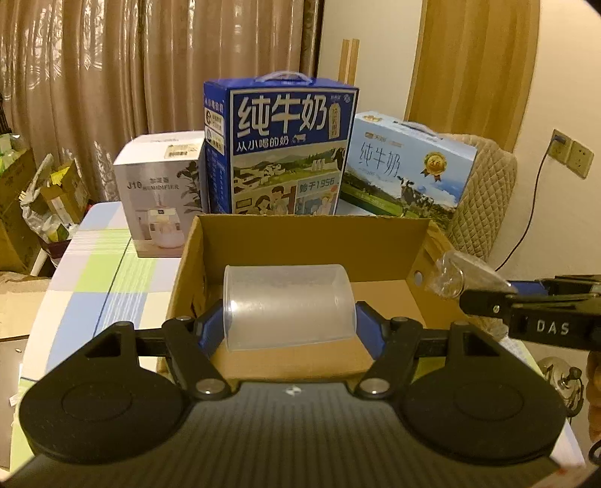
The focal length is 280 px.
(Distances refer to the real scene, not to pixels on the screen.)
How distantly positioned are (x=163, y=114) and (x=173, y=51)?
0.321 metres

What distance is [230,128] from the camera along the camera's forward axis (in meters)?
0.325

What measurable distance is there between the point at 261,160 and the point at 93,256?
35.7 centimetres

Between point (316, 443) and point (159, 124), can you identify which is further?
point (159, 124)

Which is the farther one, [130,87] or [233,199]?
[130,87]

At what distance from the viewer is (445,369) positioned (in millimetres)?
60

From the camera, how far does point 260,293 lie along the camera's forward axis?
0.133 metres

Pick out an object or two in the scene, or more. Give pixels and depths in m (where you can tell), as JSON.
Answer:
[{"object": "open cardboard box", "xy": [311, 233], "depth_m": 0.369}, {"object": "checked tablecloth", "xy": [101, 270], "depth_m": 0.401}, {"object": "light blue milk carton", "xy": [409, 169], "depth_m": 0.512}, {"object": "white humidifier box", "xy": [162, 195], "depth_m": 0.375}, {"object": "clear plastic cup", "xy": [289, 306]}, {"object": "dark blue milk carton", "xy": [282, 146], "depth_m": 0.384}]

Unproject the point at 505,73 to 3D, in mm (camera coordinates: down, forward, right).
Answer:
(-485, 536, 627)

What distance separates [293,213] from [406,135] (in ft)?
0.880

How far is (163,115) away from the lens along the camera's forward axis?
3.850ft

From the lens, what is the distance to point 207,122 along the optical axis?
1.218ft

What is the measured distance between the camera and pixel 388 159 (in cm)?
53.1

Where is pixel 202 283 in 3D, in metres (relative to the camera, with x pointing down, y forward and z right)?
(0.058, 0.342, -0.115)

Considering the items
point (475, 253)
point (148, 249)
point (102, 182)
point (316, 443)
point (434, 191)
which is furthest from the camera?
point (102, 182)

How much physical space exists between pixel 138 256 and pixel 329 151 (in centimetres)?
37.3

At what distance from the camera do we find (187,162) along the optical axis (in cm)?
35.1

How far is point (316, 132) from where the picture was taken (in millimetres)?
402
